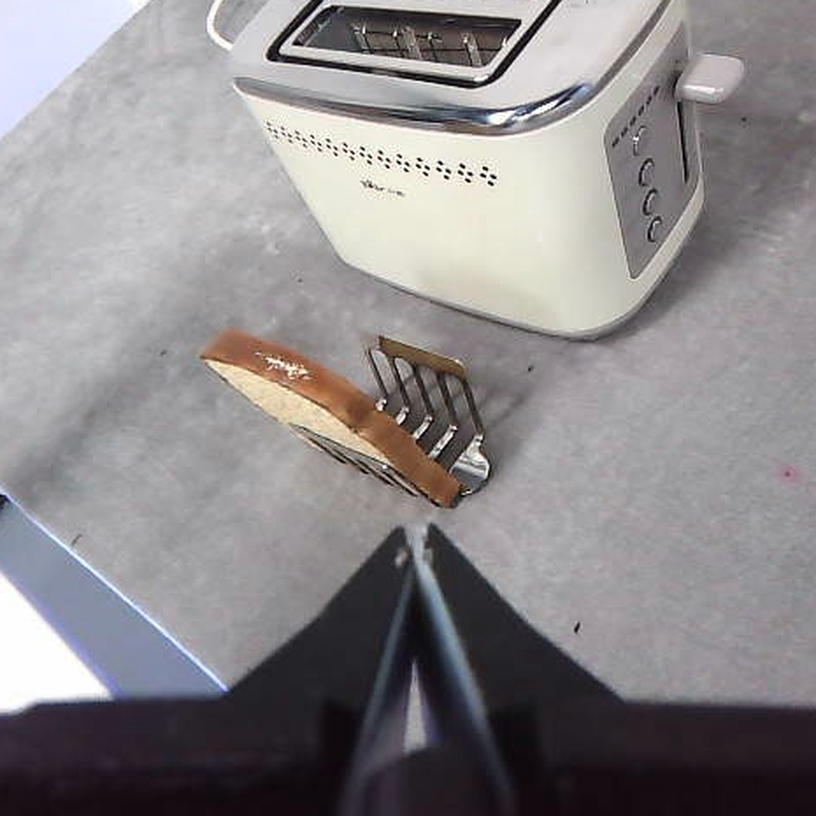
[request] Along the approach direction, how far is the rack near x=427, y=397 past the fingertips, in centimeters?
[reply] The along-axis distance from the fingertips to the rack near x=427, y=397 works out to 35.6 cm.
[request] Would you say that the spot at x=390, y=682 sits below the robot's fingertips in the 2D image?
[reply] Yes.
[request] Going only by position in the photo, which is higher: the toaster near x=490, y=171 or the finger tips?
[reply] In the photo, the toaster near x=490, y=171 appears higher than the finger tips.
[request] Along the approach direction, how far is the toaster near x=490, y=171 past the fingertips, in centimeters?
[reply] The along-axis distance from the fingertips to the toaster near x=490, y=171 works out to 28.4 cm.
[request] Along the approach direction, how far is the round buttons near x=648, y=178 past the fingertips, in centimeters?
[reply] The along-axis distance from the fingertips to the round buttons near x=648, y=178 works out to 31.5 cm.
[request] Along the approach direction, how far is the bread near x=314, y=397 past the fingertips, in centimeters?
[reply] The along-axis distance from the fingertips to the bread near x=314, y=397 works out to 22.4 cm.
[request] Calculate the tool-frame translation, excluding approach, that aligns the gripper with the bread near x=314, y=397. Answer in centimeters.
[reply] Aligning the claw with the bread near x=314, y=397 in gripper coordinates takes 4.5 cm left and 5.7 cm down.
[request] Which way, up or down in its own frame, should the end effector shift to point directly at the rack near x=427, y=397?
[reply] In the tool frame, pointing straight at the rack near x=427, y=397 requires the gripper to move down.
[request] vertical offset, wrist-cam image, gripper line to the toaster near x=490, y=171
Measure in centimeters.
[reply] In the gripper's frame, the toaster near x=490, y=171's up/down displacement from the approach line is 3.5 cm up.
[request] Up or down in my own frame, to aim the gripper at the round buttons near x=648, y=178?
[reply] To aim directly at the round buttons near x=648, y=178, the end effector must shift, in its own frame, up.
